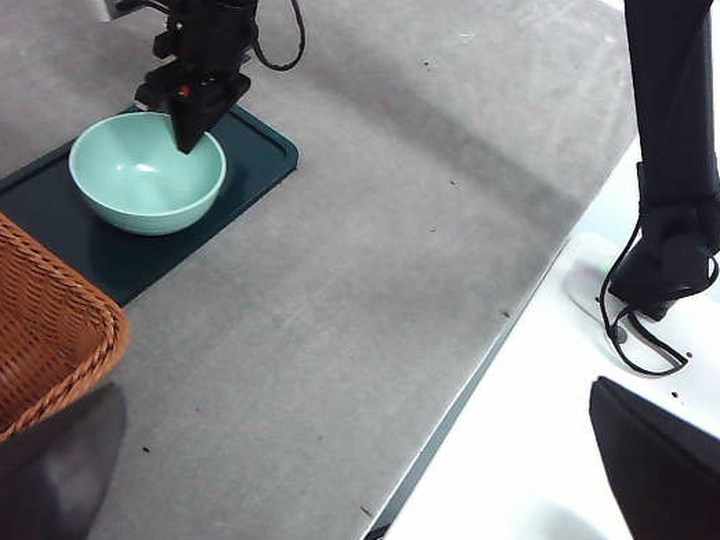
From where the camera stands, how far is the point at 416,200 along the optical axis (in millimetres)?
635

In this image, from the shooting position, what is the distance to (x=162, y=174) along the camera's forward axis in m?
0.575

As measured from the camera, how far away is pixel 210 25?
464 millimetres

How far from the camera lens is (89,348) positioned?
1.440 ft

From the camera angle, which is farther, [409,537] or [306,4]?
[306,4]

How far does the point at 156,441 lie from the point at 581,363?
359 millimetres

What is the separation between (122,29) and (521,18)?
1.758ft

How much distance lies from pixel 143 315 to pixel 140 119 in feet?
0.580

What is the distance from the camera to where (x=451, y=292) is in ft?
1.893

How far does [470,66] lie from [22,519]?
2.562 feet

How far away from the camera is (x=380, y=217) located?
0.613 metres

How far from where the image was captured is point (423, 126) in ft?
2.315

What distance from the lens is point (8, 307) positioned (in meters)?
0.470

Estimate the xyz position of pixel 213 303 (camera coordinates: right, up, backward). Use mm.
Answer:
(-121, -27, -521)

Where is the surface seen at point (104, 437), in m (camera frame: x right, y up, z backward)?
(-0.046, -0.030, -0.114)

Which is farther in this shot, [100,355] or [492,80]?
[492,80]

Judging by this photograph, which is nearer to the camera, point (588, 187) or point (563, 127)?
point (588, 187)

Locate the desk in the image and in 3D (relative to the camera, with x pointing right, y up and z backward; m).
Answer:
[364, 260], at (0.004, 0.009, -0.578)
